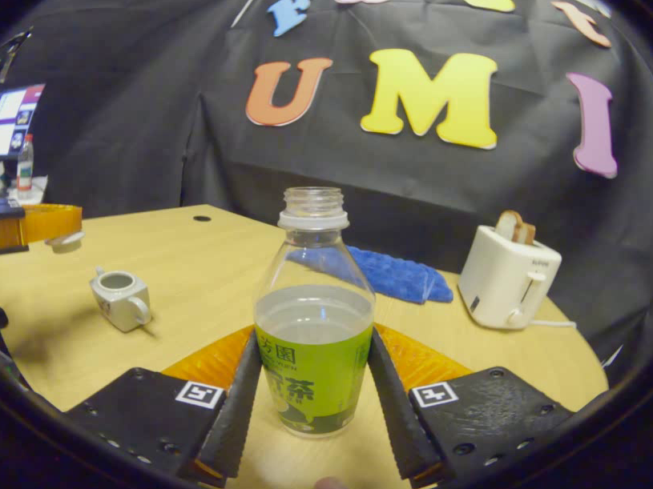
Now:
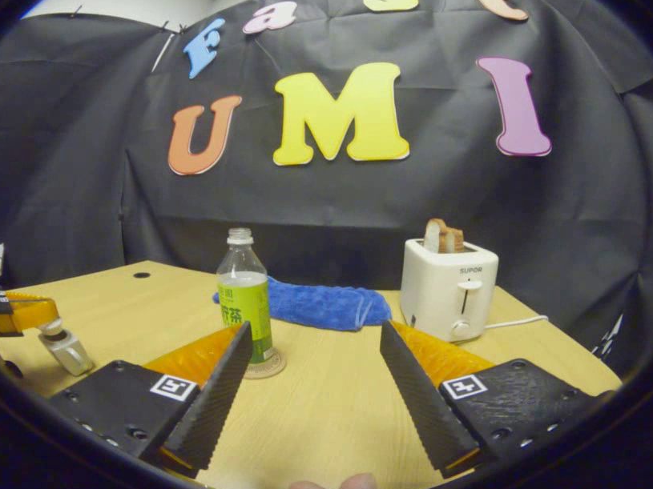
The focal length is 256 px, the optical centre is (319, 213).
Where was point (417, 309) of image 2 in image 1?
[483, 291]
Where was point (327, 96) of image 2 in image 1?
[423, 75]
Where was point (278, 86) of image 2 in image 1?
[373, 57]
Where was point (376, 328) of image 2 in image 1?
[437, 305]
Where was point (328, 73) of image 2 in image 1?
[425, 54]
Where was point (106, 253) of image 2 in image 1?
[162, 192]
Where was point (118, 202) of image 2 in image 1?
[182, 146]
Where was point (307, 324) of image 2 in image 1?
[376, 290]
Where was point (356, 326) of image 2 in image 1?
[422, 298]
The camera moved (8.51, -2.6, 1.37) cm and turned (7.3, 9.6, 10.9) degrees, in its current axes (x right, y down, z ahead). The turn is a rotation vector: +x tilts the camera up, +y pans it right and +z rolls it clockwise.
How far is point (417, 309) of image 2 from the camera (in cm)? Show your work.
Same point in image 1: (483, 291)
Lens distortion: too large to triangulate
Depth ≈ 35.0 cm
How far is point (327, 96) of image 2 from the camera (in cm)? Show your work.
Same point in image 1: (423, 75)
Lens distortion: too large to triangulate
Depth ≈ 62.3 cm
